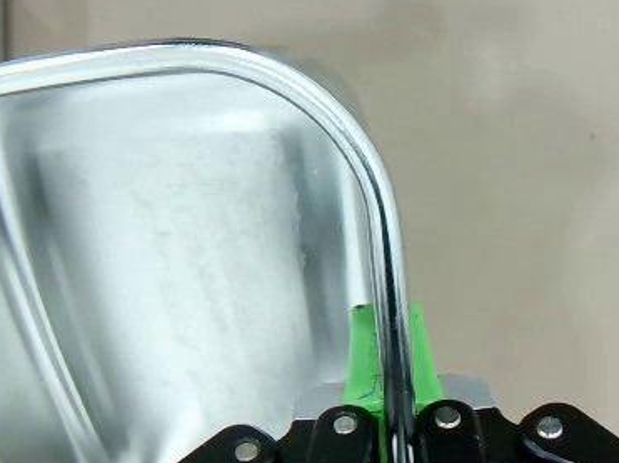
<question>Taking 7 in as the threshold, is the surface at (533, 285) beyond it from the camera?
a: No b: Yes</question>
<answer>b</answer>
<question>How far from the camera would you say the surface at (543, 49) is?
a: 12.0 in b: 6.4 in</question>
<answer>a</answer>
<question>How long would a straight line from the surface at (411, 227) to the surface at (543, 49) be?
a: 20.8 in b: 5.0 in c: 10.2 in</question>
<answer>b</answer>
<question>how far away is the surface at (551, 140) from the camera in this shot
a: 12.5 in b: 8.5 in c: 18.2 in</question>
<answer>a</answer>
